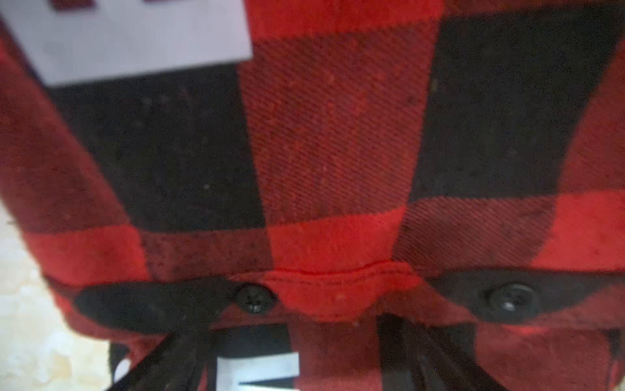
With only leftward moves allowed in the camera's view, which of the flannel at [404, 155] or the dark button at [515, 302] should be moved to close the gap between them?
the dark button
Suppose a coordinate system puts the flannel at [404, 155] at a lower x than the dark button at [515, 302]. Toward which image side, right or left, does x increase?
right
